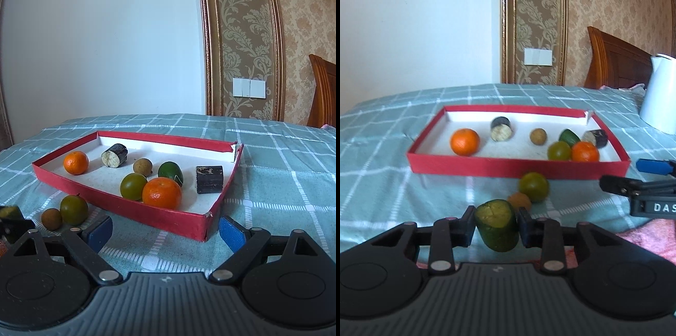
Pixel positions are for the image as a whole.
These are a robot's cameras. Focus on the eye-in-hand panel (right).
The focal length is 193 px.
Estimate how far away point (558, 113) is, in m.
0.383
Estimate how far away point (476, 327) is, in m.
0.035
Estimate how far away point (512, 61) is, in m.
0.838
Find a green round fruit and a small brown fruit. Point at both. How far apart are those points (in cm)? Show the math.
Green round fruit: at (533, 186), depth ≈ 20.4 cm
Small brown fruit: at (519, 201), depth ≈ 19.2 cm
Difference across the image ≈ 2.0 cm
Depth difference = 20.4 - 19.2 = 1.2 cm
Total distance = √(difference across the image² + depth difference²) = √(2.0² + 1.2²) = 2.3 cm
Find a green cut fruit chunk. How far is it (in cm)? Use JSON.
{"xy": [497, 227], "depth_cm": 12.7}
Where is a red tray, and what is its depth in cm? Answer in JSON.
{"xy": [518, 169], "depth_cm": 23.9}
